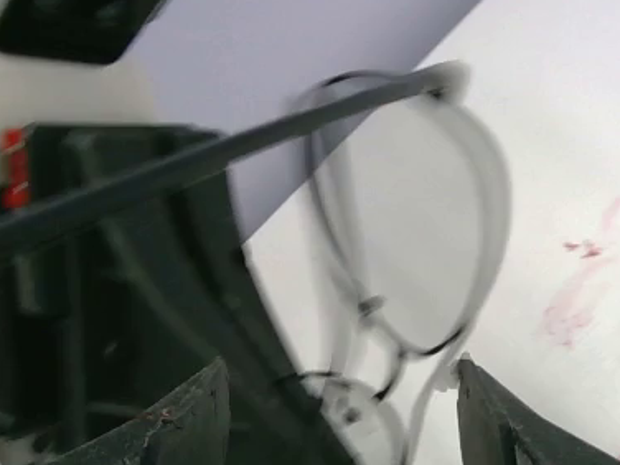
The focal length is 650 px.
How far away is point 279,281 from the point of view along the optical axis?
589 mm

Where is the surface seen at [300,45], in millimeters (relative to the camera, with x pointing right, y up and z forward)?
(-7, 180, 652)

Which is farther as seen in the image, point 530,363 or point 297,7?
point 297,7

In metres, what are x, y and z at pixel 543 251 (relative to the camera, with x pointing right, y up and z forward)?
(0.149, -0.012, 0.402)

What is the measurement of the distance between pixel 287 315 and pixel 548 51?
0.987ft

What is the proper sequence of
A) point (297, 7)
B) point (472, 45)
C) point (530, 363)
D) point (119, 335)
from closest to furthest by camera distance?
point (119, 335) → point (530, 363) → point (472, 45) → point (297, 7)

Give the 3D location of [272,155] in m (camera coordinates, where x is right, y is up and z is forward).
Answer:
(-0.037, 0.078, 0.690)

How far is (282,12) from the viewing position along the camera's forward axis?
0.63m

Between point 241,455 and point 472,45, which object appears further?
point 472,45

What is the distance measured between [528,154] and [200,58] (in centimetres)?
32.6

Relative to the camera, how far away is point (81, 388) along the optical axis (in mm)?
182

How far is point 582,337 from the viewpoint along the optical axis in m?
0.35

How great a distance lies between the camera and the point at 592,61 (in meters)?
0.47

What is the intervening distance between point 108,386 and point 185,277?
0.131 feet

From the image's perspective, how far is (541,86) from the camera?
49.2cm

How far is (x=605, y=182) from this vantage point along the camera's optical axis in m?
0.40

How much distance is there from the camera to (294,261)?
590mm

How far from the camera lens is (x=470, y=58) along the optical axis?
580 millimetres

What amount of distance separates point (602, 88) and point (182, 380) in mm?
388

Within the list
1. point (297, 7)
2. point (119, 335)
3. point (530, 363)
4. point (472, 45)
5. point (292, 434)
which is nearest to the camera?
point (292, 434)

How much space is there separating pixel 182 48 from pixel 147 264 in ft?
1.60

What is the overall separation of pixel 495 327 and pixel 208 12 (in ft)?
1.30

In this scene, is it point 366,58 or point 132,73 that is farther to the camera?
point 366,58
